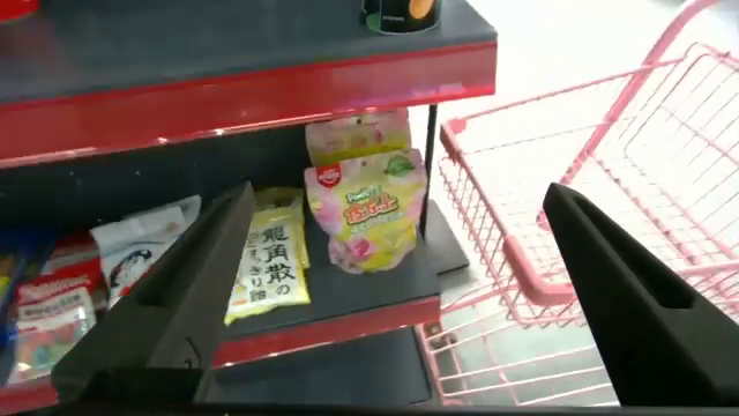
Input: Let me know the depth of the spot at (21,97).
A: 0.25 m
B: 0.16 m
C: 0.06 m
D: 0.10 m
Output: A
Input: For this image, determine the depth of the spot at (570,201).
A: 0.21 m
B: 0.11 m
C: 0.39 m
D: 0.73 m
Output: B
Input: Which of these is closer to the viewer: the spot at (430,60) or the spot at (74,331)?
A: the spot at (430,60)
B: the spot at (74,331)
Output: A
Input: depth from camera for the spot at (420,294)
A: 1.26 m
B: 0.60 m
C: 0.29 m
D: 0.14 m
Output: B
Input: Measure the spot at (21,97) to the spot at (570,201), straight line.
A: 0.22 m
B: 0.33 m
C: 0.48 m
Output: B
